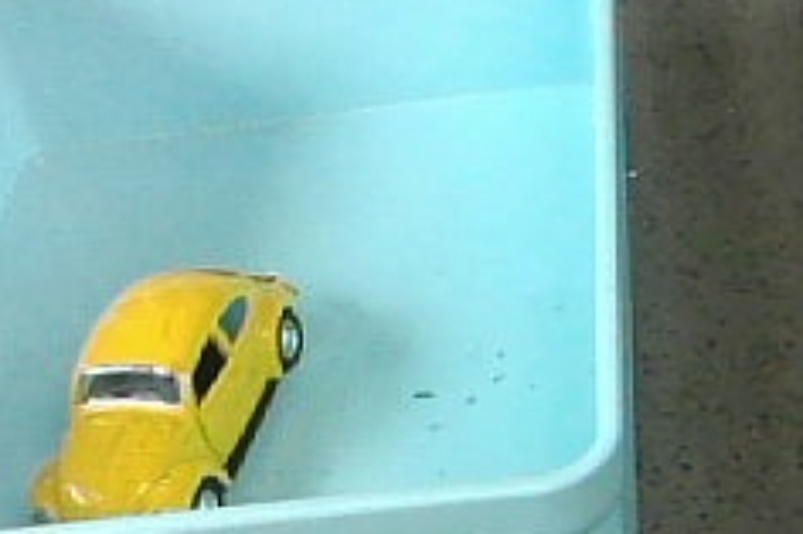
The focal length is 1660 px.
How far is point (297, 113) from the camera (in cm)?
60.0
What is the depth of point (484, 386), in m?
0.471
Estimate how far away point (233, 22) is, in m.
0.577
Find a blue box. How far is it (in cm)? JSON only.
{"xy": [311, 56], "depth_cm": 58.6}
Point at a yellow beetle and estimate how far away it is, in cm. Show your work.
Location: (185, 362)
Endpoints: (78, 358), (245, 441)
Size in the image = sqrt((245 - 78)**2 + (441 - 358)**2) = 186 px
Real size ~ 4.9 cm
Depth = focal length * real size / size in the image = 1660 * 4.9 / 186 = 43.7 cm
